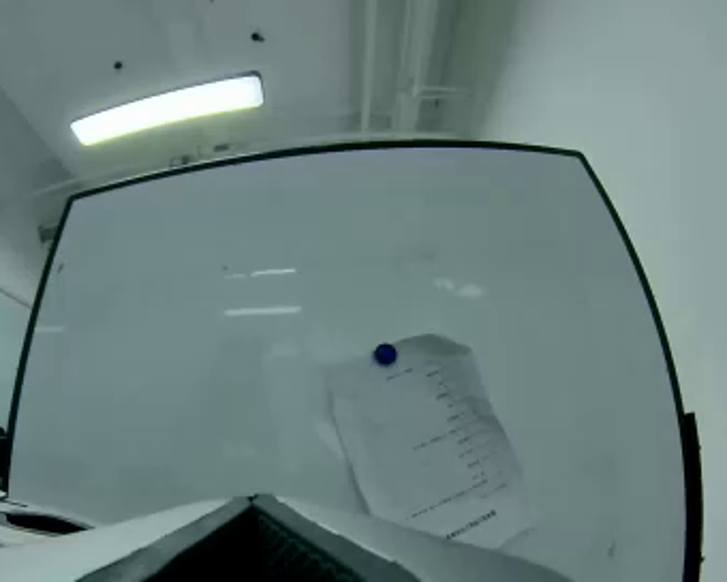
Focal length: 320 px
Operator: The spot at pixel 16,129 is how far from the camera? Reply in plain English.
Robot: About 164.3 centimeters from the camera.
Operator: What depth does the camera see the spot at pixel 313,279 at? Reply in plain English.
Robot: I'd say 50.4 centimeters.
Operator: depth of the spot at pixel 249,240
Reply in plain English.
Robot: It's 52.7 centimeters away.
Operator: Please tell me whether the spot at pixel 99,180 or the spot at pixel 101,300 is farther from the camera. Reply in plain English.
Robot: Probably the spot at pixel 99,180.
